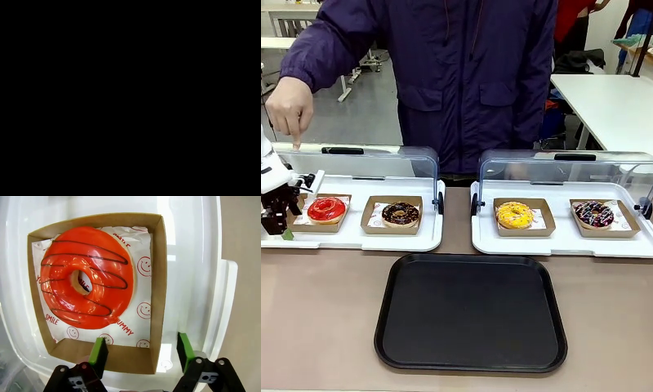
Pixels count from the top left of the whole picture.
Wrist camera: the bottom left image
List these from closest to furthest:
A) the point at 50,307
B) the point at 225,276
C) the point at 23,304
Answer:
the point at 225,276
the point at 50,307
the point at 23,304

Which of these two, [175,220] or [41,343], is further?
[41,343]

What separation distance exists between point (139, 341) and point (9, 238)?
0.240m

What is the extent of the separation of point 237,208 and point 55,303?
20.5 cm

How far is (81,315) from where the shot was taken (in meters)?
0.125

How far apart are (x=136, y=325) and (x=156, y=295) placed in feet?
0.149

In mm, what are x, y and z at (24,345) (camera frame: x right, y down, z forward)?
(-189, 89, 207)

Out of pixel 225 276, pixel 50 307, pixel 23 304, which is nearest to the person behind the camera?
pixel 225 276

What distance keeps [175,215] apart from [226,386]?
0.140m

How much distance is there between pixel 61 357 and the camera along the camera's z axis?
0.157 metres

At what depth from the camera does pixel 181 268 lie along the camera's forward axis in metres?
0.128

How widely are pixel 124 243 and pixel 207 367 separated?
12.0 cm

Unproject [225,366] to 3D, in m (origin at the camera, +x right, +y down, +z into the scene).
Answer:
(0.066, 0.049, 0.079)

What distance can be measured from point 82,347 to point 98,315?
7.6cm

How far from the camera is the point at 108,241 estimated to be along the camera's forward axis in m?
0.107

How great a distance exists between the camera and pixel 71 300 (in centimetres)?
12.5

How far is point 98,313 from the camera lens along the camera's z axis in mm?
121

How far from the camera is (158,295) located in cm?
12.0

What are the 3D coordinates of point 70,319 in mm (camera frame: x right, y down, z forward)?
(-57, 22, 129)

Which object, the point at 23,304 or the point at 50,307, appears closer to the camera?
the point at 50,307

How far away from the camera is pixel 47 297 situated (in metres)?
0.126

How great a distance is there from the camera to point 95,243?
10.6 cm

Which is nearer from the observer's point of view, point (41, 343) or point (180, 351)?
point (180, 351)
